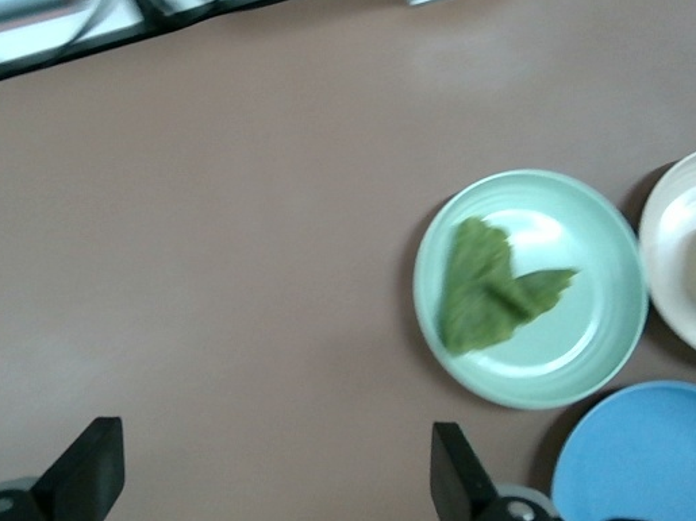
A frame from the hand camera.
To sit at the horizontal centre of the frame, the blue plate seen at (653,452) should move left.
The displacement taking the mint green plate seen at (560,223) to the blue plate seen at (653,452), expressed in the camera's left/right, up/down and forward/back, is 70 mm right, 195 mm down and 21 mm back.
